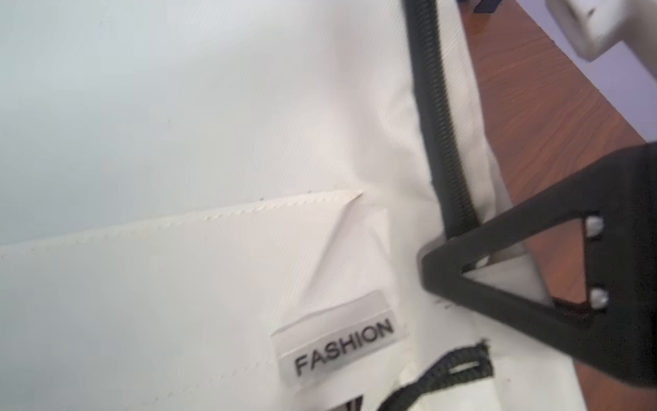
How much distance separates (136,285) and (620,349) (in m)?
0.14

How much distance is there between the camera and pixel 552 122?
32.3 cm

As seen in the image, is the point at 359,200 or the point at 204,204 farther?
the point at 359,200

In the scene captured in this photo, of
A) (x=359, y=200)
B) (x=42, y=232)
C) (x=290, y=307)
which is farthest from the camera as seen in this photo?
(x=359, y=200)

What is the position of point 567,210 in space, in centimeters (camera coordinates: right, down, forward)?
(7.7, 0.2, 10.7)

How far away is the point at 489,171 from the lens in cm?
13.8

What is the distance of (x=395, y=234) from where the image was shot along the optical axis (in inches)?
5.54

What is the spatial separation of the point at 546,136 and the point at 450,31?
0.762 ft

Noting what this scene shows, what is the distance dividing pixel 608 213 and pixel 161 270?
0.13 m

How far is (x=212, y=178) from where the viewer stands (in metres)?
0.12

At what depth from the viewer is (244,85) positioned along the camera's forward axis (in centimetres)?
13.1

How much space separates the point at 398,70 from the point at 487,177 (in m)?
0.05

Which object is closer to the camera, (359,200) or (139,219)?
(139,219)

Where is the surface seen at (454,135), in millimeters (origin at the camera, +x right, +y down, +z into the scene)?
(49, -25, 134)

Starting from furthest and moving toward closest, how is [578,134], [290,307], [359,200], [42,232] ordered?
[578,134] → [359,200] → [290,307] → [42,232]

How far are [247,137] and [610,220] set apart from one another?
0.12m

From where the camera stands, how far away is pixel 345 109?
140 mm

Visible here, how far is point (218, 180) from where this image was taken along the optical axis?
0.12 metres

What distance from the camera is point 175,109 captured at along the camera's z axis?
11.9cm

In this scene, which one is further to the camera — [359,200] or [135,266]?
[359,200]

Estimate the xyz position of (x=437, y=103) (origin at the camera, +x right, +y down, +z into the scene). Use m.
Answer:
(0.042, -0.036, 0.131)

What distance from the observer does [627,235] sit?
0.310 ft

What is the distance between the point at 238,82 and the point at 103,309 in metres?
0.08
